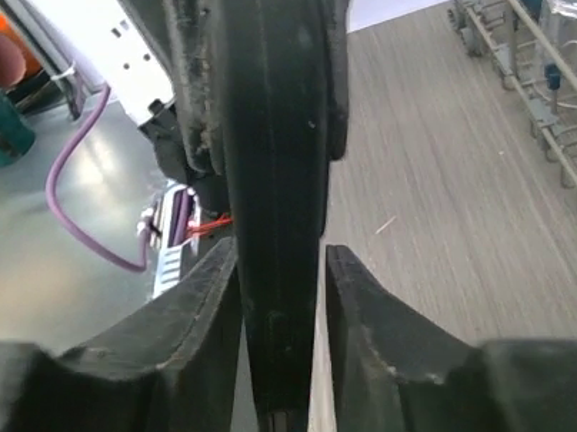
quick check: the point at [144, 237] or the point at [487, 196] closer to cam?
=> the point at [487, 196]
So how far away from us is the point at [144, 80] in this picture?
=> 44.4 cm
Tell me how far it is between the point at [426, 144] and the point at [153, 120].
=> 25.9 cm
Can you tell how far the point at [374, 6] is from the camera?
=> 71.0 cm
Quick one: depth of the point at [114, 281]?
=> 57.2 cm
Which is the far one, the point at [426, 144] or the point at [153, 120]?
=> the point at [426, 144]
